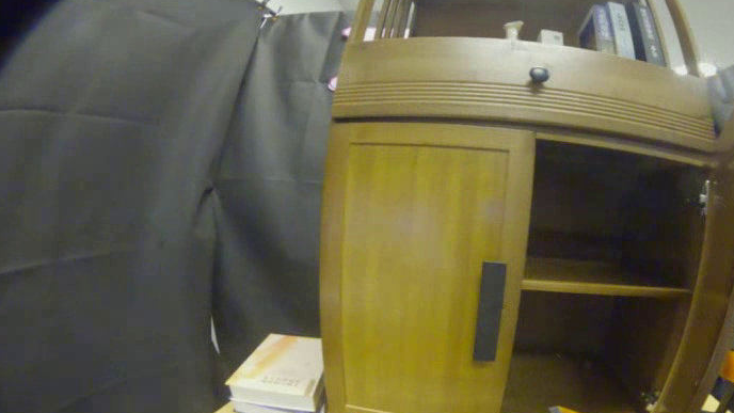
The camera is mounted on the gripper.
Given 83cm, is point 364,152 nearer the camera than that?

yes

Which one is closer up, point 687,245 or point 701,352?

point 701,352

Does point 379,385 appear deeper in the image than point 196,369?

no

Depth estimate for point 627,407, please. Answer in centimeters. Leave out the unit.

39.2

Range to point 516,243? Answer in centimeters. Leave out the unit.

40.6

